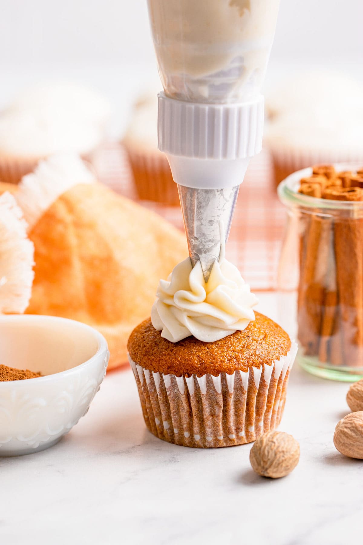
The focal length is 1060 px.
Input: Order the background cupcake at 148,155 and the cinnamon stick in jar at 312,269 by distance to the camera: which is closest?
Output: Pretty sure it's the cinnamon stick in jar.
Input: the cinnamon stick in jar at 312,269 how wide
Output: Best guess: 1.1cm.
Input: The cinnamon stick in jar at 312,269: how long?
Output: It's 7.9cm long.
Input: What's the biggest dimension of the background cupcake at 148,155?
Output: Around 7.6cm long.
